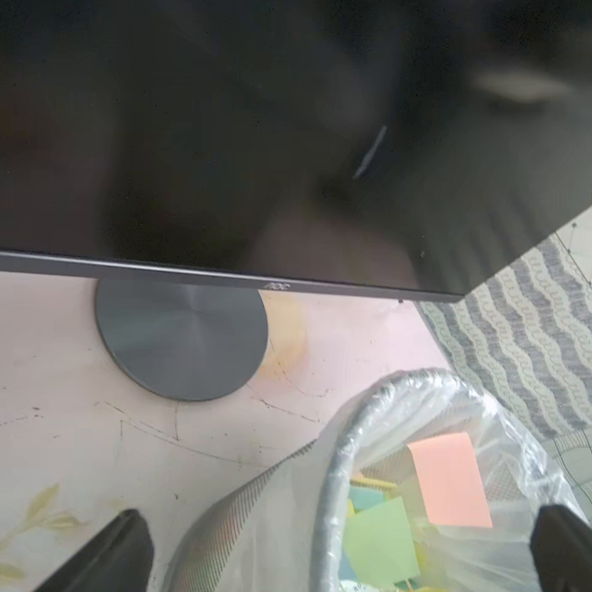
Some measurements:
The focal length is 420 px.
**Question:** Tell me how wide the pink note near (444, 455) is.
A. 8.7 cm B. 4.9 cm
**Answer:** B. 4.9 cm

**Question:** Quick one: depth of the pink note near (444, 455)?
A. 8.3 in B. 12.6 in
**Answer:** B. 12.6 in

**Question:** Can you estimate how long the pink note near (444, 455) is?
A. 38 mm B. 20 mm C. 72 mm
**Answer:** C. 72 mm

